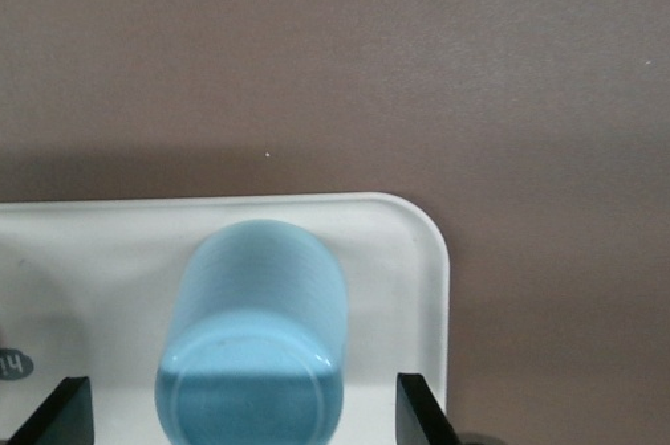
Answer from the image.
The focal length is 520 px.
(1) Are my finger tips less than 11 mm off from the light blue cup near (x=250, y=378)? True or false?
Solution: False.
